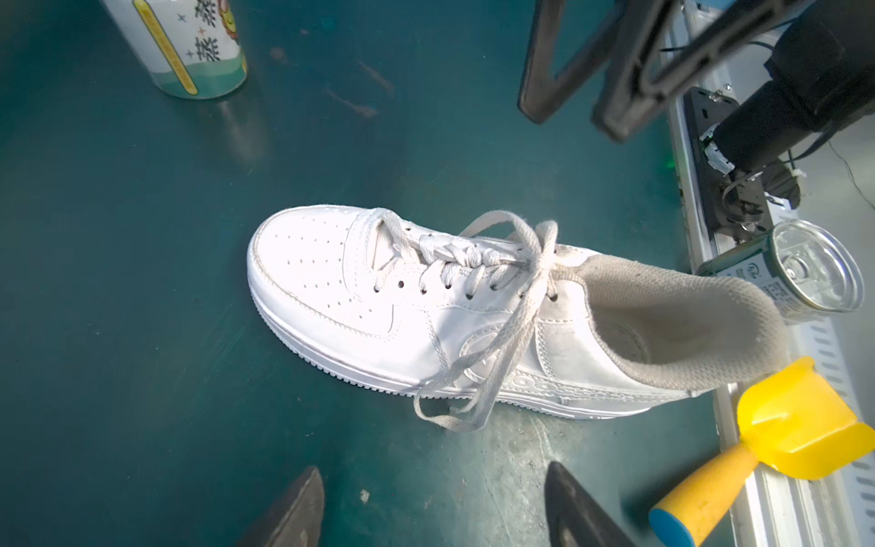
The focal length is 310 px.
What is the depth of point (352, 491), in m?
0.184
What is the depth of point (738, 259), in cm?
25.0
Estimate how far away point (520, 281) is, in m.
0.149
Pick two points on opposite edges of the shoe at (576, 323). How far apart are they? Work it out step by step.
Actual span ≈ 26.5 cm
Edges: (260, 313), (784, 330)
Span in pixels = √((784 - 260)² + (330 - 313)²) = 524 px
